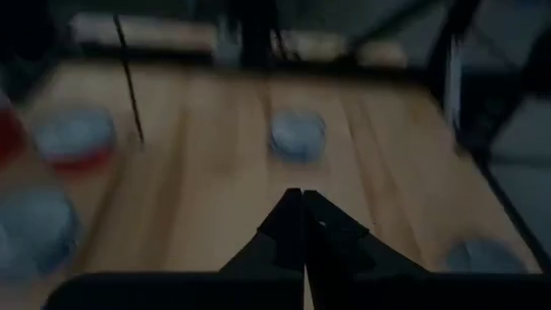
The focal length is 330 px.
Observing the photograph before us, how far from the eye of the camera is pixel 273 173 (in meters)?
0.47

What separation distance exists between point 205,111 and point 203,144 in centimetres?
8.3

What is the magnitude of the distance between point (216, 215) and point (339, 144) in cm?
23.3

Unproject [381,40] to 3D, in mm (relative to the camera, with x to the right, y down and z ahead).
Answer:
(199, -215, 611)

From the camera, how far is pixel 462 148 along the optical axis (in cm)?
54.7

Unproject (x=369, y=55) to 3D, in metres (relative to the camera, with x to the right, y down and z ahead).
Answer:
(0.212, -0.224, 0.737)

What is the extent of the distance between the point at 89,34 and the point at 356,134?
57.7 centimetres

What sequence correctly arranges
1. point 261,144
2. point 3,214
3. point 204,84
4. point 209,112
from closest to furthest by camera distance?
point 3,214 < point 261,144 < point 209,112 < point 204,84

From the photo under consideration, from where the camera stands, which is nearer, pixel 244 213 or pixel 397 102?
pixel 244 213

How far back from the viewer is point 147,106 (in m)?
0.55

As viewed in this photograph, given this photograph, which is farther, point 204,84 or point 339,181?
point 204,84

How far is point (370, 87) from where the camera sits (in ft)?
2.19

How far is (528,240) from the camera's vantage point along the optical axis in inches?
16.87

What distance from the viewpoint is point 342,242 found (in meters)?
0.07

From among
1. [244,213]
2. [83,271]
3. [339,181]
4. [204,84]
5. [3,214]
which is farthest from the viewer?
[204,84]

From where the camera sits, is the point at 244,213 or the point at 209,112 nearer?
the point at 244,213

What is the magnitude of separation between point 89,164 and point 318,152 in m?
0.29

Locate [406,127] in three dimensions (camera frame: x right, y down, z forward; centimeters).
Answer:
(23.4, -4.8, 58.2)

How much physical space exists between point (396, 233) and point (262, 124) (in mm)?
264

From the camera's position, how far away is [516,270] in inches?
14.08

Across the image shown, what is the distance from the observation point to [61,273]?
0.30 m

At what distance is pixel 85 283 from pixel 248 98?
1.890ft

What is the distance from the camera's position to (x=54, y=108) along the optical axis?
52.4 centimetres
